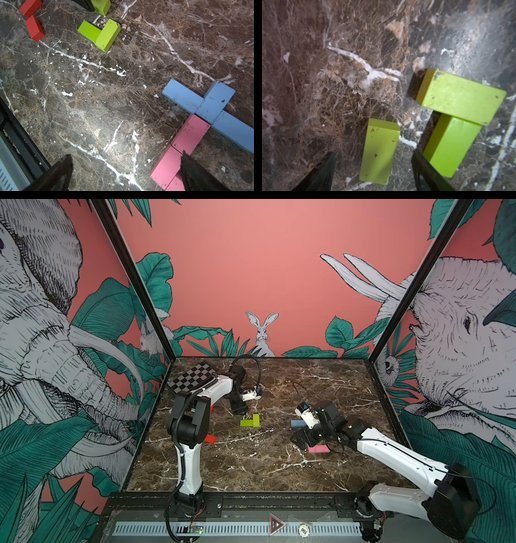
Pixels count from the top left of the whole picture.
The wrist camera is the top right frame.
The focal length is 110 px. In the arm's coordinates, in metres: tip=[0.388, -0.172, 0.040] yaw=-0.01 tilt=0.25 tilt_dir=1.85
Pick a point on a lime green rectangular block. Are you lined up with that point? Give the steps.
Lime green rectangular block: at (379, 151)
Where the gripper would land: (373, 150)
Gap right in the image: about 0.006 m
Gap up in the image: about -0.001 m
Image right, in the arm's axes = (cos(yaw), sin(yaw)) = (cos(-0.01), sin(-0.01)) = (1.000, -0.010)
Image up, in the arm's axes = (-sin(yaw), cos(yaw)) = (0.010, 1.000)
Move = gap right * image right + gap up * image up = 0.006 * (1.000, -0.010) + (-0.001) * (0.010, 1.000) = (0.006, -0.001) m
Goal = tip + move = (0.388, -0.172) + (0.006, -0.001) = (0.394, -0.173) m
Distance to move = sqrt(0.006^2 + (-0.001)^2) = 0.006 m
Lined up (within 0.02 m)? 0.006 < 0.02, so yes
